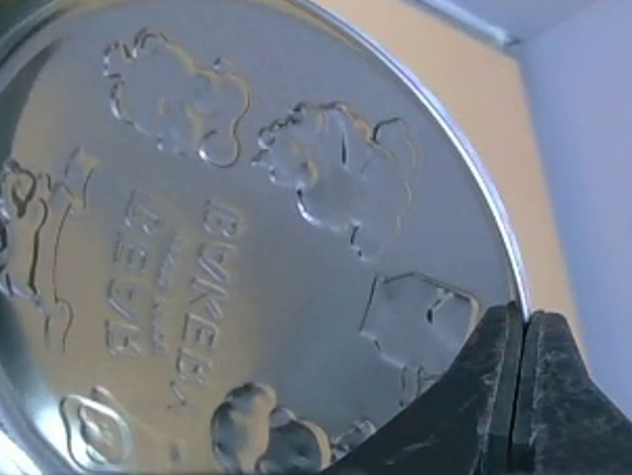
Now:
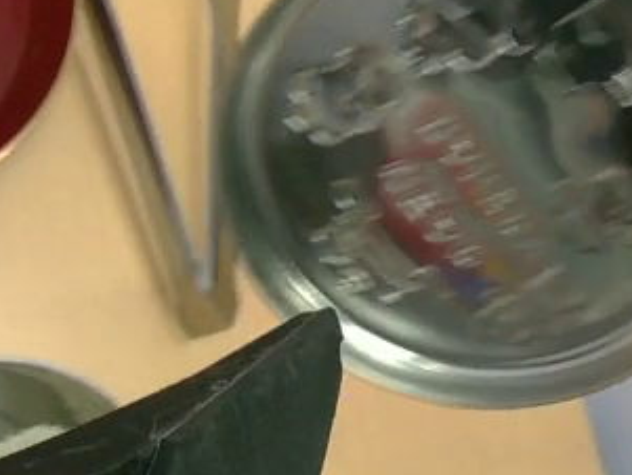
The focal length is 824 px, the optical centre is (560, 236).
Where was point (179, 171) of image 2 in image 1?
hidden
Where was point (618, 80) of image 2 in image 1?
out of view
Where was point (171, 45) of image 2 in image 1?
hidden
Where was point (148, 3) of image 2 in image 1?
hidden
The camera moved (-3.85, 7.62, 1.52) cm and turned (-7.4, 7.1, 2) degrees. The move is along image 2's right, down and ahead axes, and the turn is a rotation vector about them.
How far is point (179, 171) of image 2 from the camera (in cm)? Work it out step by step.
Same point in image 1: hidden, so can't triangulate
Depth ≈ 44.3 cm
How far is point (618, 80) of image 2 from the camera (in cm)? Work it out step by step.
Same point in image 1: out of view, so can't triangulate
Depth ≈ 20.0 cm
